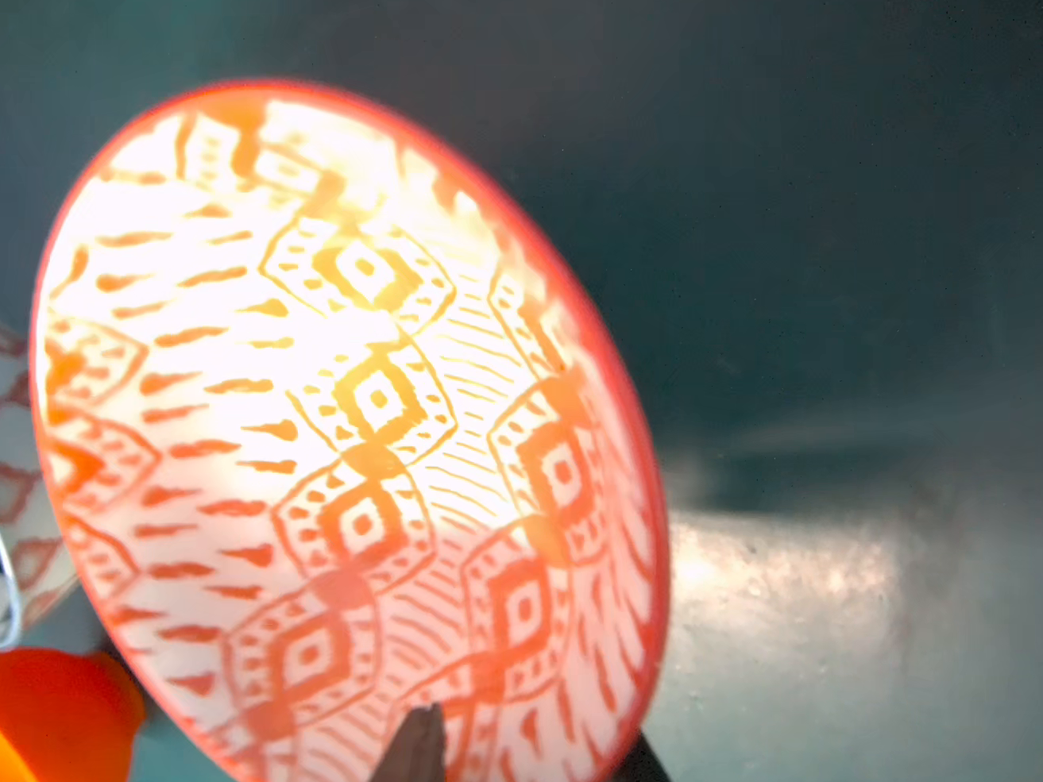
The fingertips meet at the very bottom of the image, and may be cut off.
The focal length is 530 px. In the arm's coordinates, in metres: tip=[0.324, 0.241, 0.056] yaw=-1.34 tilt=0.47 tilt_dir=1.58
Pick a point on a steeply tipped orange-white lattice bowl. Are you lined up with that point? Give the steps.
Steeply tipped orange-white lattice bowl: pixel (350, 417)
Where the gripper would land: (526, 755)
Offset right in the image ~ -0.050 m
Offset up in the image ~ 0.046 m
Image right, in the arm's axes = (cos(yaw), sin(yaw)) = (cos(-1.34), sin(-1.34)) = (0.229, -0.973)
Image up, in the arm's axes = (-sin(yaw), cos(yaw)) = (0.973, 0.229)
Move = offset right * image right + offset up * image up = -0.050 * (0.229, -0.973) + 0.046 * (0.973, 0.229) = (0.033, 0.059) m
New position = tip + move = (0.324, 0.241) + (0.033, 0.059) = (0.357, 0.300) m
Length of the move = sqrt(0.033**2 + 0.059**2) = 0.068 m
Lined up (within 0.02 m)? 0.068 >= 0.02, so no
